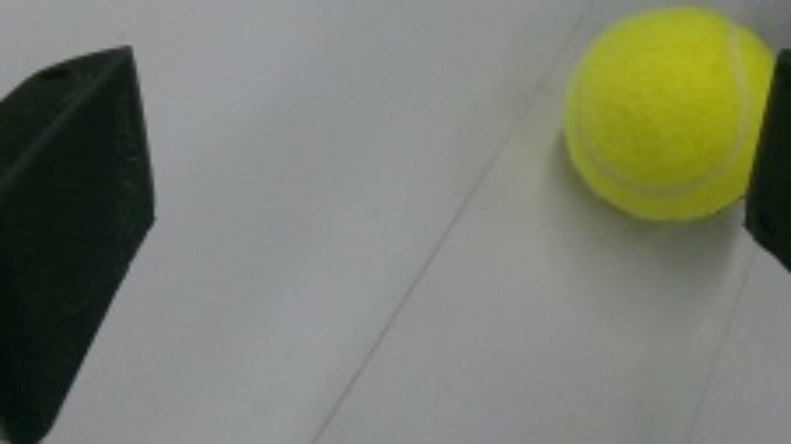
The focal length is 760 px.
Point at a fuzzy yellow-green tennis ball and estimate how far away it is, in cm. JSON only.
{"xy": [666, 89], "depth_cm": 20.9}
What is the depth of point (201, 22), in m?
0.267
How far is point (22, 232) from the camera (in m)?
0.072
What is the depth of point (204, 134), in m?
0.245
